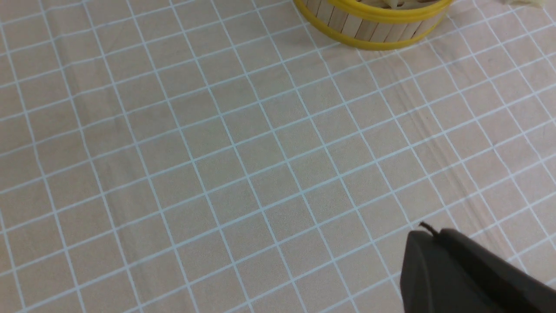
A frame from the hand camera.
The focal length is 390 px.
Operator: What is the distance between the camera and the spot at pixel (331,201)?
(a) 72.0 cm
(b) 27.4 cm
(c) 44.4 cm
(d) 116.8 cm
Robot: (c) 44.4 cm
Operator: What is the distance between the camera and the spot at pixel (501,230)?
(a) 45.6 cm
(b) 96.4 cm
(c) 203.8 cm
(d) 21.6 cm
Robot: (a) 45.6 cm
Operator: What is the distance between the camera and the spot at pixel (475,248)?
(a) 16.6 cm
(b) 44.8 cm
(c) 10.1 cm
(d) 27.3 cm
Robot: (c) 10.1 cm
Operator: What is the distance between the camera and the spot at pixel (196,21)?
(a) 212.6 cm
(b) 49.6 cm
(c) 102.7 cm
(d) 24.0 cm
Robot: (b) 49.6 cm
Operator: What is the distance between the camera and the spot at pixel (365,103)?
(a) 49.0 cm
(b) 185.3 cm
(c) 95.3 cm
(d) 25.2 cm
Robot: (a) 49.0 cm
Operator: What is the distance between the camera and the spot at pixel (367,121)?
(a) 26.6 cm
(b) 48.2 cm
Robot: (b) 48.2 cm
